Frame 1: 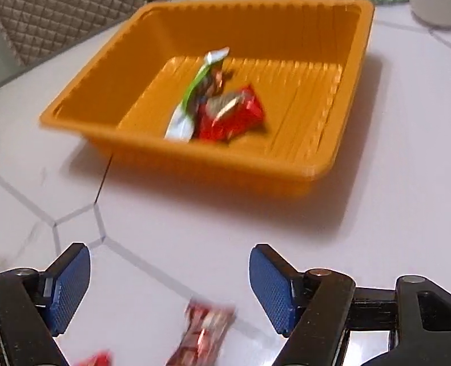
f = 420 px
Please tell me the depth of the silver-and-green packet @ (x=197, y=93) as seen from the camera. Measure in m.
Around 0.402 metres
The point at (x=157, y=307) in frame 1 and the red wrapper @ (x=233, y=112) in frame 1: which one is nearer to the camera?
The point at (x=157, y=307) in frame 1
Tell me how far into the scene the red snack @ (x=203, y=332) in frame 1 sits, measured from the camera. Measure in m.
Around 0.269 metres
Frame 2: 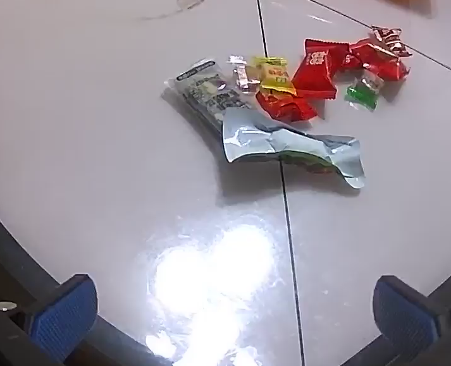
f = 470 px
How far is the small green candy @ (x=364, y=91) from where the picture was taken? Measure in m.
Around 0.423 metres
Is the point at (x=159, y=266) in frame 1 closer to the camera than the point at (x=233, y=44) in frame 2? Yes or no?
Yes
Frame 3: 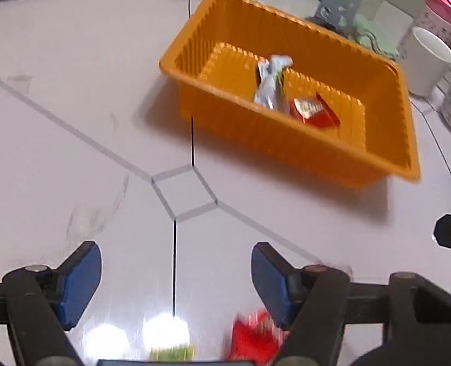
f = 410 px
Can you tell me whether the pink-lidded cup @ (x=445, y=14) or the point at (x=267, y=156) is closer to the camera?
The point at (x=267, y=156)
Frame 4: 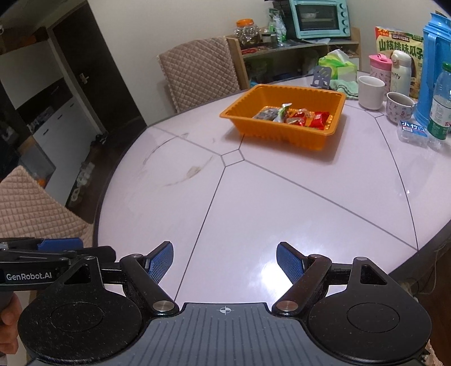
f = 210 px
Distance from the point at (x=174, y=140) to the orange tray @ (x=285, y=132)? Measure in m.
Around 0.337 metres
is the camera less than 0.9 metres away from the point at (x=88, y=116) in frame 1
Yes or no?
Yes
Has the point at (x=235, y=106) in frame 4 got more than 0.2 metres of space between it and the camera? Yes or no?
Yes
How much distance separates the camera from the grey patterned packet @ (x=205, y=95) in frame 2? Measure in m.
Around 0.371 metres
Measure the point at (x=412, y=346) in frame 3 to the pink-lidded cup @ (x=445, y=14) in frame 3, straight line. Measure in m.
Around 0.709 metres
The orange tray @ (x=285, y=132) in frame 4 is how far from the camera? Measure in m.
Around 0.434 metres
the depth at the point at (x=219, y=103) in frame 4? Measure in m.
Around 0.712 metres
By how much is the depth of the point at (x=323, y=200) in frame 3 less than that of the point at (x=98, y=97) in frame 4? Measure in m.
2.106 metres
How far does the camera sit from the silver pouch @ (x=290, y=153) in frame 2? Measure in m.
Around 0.339 metres
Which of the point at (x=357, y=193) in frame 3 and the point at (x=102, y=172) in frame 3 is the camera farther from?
The point at (x=357, y=193) in frame 3
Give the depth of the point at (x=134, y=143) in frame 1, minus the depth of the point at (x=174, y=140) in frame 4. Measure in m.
-0.287 metres
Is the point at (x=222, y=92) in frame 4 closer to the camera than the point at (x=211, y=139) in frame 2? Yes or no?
No
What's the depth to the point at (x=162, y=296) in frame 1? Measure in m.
Around 0.312 metres
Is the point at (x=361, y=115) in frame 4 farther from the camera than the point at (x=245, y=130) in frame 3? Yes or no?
Yes
